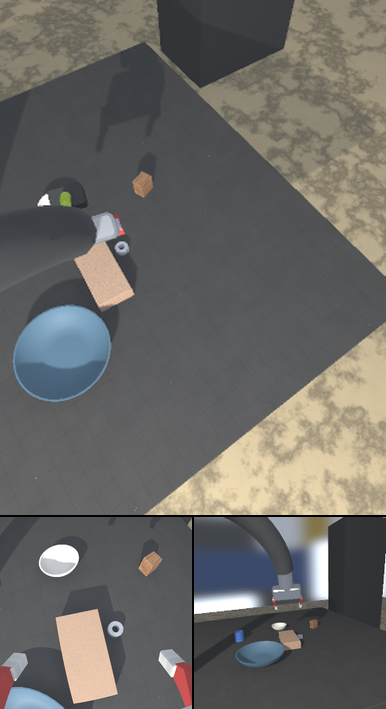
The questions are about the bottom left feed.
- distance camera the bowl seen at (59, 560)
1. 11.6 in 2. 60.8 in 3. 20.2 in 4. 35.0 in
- 1
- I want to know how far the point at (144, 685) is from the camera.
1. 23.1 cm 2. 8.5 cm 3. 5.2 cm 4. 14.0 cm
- 1
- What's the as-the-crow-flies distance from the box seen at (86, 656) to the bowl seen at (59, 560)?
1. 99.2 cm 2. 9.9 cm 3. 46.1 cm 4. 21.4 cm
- 4
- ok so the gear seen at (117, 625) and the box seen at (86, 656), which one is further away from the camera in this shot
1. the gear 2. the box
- 1
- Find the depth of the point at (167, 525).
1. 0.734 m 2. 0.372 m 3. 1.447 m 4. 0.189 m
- 2
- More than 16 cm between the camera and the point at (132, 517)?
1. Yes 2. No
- 1
